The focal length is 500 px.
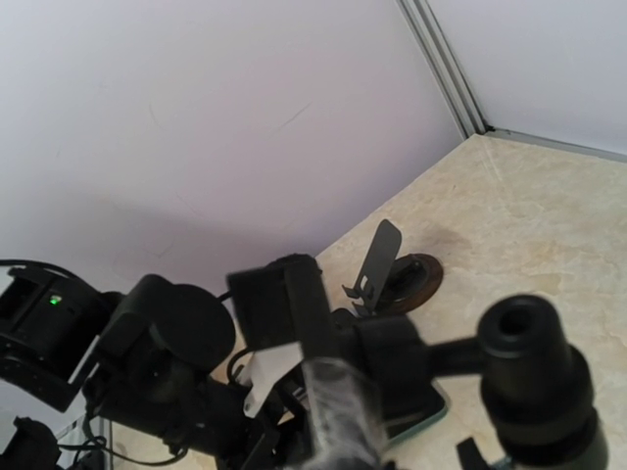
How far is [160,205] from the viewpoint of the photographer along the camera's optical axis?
2.227ft

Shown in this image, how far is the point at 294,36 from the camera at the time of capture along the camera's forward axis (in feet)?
2.221

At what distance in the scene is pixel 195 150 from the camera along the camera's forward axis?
0.675 meters

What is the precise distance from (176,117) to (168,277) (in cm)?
22.9

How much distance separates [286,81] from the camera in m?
0.692

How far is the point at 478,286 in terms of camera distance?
498mm

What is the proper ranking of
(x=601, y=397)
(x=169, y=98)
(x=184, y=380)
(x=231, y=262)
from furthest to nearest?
1. (x=231, y=262)
2. (x=169, y=98)
3. (x=601, y=397)
4. (x=184, y=380)

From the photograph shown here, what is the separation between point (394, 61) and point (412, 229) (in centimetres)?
27.6

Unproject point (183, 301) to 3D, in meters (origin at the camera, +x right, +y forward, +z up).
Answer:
(-0.077, 0.302, -0.040)

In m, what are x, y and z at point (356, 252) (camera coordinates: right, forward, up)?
(0.065, 0.681, -0.023)

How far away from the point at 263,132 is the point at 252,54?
0.363 feet

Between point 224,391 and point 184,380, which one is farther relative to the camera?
point 224,391

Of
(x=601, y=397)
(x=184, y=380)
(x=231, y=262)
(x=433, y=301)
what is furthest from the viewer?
(x=231, y=262)

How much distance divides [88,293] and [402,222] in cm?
44.5

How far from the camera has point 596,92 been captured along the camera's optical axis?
0.530 meters

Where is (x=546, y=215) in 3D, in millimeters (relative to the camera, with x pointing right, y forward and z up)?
(263, 522, 22)

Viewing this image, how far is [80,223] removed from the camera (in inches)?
25.46

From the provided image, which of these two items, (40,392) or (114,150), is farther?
(114,150)

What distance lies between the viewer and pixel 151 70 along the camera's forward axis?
62.3 centimetres

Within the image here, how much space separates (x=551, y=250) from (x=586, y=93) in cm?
21.8

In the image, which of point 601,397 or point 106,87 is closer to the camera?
point 601,397

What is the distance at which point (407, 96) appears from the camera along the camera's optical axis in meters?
0.765

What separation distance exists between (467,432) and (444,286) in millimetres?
186
